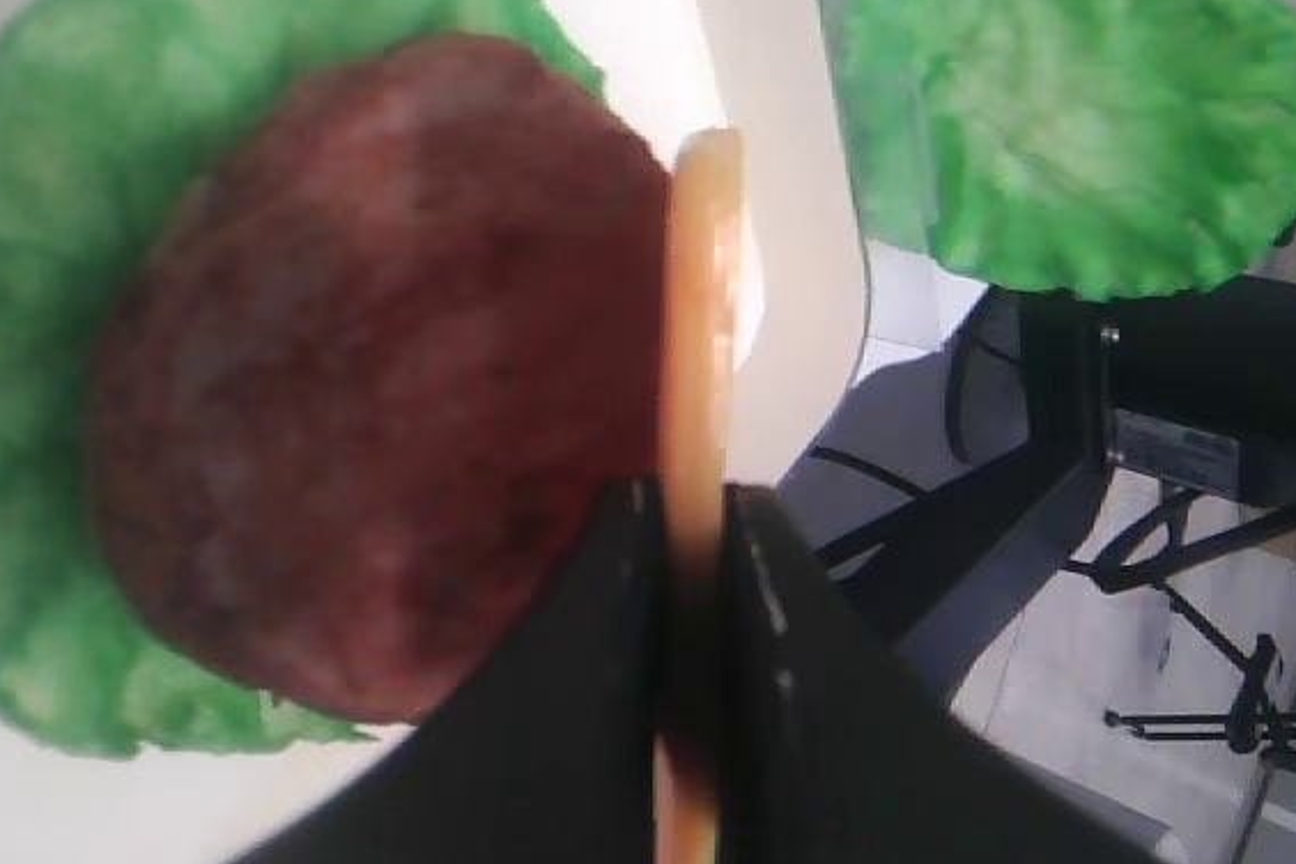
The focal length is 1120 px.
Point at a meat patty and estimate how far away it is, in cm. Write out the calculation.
Pixel: (373, 378)
Edges: (154, 627), (613, 116)
Size in pixels = √((613 − 154)² + (627 − 116)²) = 687 px
Actual size ≈ 8.3 cm
Distance from the camera = focal length × actual size ÷ size in pixels = 1120 × 8.3 ÷ 687 = 13.5 cm
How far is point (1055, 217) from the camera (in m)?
0.29
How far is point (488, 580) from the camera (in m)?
0.15
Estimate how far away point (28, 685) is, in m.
0.13
